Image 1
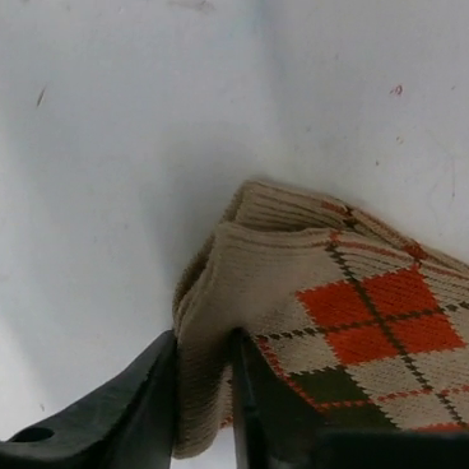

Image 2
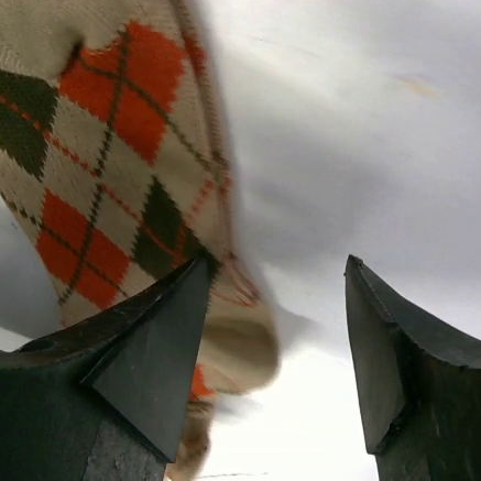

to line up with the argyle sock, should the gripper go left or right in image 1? Right.
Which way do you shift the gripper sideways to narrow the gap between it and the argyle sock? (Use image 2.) Left.
